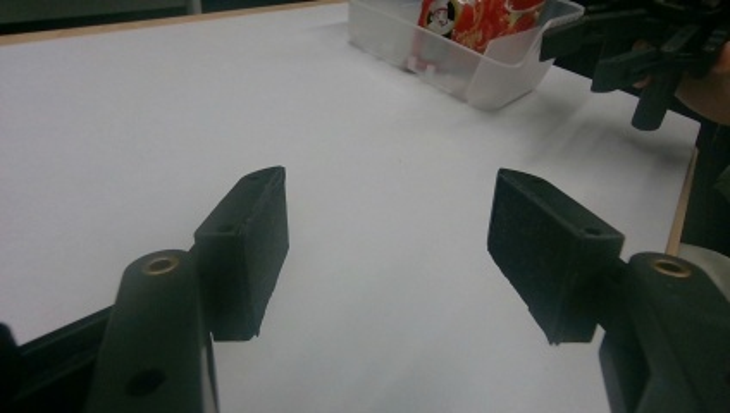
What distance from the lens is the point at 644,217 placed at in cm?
29.3

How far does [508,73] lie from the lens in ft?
1.150

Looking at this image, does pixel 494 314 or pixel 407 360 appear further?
pixel 494 314

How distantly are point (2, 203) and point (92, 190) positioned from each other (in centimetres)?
4.0

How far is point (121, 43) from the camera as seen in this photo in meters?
0.365

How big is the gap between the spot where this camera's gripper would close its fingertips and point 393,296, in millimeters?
106

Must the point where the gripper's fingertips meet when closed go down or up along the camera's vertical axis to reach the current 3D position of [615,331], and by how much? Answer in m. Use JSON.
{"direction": "down", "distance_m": 0.028}

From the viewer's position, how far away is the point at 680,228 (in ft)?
0.958

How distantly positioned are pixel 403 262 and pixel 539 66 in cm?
29.3

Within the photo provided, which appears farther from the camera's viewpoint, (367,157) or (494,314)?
(367,157)

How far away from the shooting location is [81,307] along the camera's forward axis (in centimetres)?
16.6

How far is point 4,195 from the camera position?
0.669 ft

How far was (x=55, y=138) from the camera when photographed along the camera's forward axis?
9.68 inches

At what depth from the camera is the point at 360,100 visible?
360 millimetres

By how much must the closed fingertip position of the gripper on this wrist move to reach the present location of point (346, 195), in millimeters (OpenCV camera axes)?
(-17, -3, 146)

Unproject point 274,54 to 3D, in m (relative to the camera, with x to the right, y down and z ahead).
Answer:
(-0.099, -0.168, 0.409)

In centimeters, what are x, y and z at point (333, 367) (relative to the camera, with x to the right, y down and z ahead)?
(-1.4, 7.1, 16.6)

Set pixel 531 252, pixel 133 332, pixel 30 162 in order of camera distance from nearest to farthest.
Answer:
pixel 133 332 < pixel 531 252 < pixel 30 162

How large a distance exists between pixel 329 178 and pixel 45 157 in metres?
0.178

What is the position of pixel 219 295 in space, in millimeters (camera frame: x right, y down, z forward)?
(-30, 18, 76)

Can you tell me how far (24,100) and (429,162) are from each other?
30.4 centimetres

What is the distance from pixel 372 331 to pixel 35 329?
145mm

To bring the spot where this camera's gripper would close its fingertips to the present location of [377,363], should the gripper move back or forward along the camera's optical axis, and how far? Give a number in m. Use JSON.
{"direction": "forward", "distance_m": 0.063}

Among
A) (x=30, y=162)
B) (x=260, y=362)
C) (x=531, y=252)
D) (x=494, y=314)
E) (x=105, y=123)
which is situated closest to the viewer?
(x=531, y=252)

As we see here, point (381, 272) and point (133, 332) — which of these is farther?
point (381, 272)

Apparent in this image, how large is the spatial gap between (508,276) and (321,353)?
10.4cm

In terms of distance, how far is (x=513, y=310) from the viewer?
0.675ft
